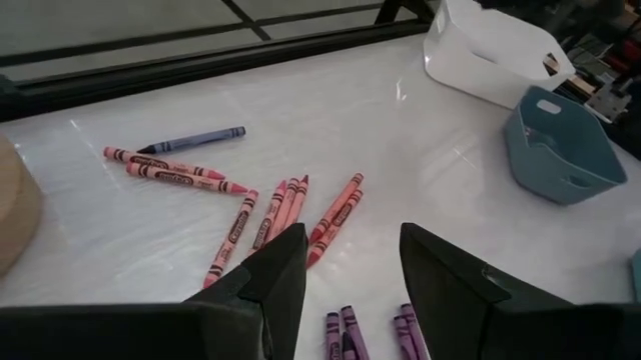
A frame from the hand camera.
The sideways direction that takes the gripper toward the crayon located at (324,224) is left.
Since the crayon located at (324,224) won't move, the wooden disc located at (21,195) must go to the right in the image to meet it.
